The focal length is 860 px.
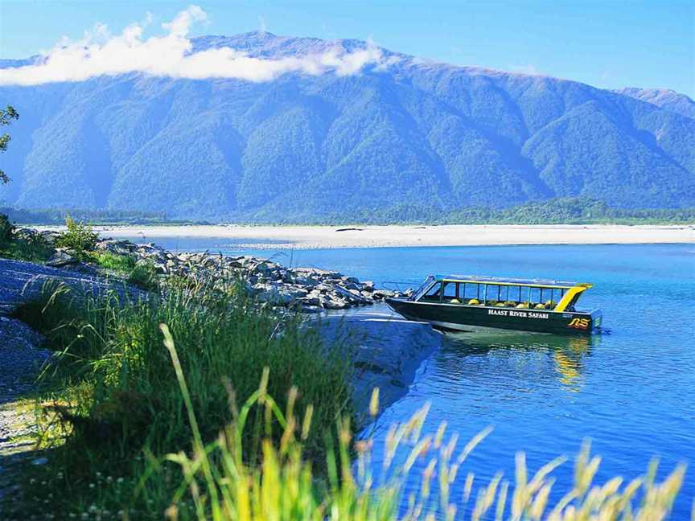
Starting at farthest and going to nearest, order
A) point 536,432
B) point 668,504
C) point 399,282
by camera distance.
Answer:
point 399,282
point 536,432
point 668,504

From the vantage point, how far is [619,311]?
32031 millimetres

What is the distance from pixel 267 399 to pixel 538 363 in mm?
17886

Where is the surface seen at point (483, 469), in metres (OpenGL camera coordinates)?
(1.72, -2.66, -10.88)

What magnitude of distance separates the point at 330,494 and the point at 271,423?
4.28 ft

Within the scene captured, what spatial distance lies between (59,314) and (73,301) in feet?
1.07

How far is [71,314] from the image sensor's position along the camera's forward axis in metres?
14.2

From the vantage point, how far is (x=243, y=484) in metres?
3.85

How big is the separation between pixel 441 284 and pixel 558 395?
11.4m

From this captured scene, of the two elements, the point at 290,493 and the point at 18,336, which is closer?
the point at 290,493

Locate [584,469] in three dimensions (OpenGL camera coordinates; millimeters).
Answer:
(947, -834, -3420)

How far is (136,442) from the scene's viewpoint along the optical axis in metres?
7.55

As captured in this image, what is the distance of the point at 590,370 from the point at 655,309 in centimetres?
1411

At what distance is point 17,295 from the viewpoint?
53.9 ft

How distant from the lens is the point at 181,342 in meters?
8.95

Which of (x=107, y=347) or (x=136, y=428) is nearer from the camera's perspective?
(x=136, y=428)

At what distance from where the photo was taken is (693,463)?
11.8 metres

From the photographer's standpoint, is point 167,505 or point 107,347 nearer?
point 167,505

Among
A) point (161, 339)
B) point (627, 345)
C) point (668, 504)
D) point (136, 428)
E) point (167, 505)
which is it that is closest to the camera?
point (668, 504)

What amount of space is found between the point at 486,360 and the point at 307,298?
9.71 metres

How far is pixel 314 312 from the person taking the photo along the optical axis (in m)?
27.0

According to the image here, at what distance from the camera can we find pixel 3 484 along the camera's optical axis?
289 inches

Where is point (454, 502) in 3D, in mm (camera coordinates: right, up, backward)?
(1147, -2602, -9211)
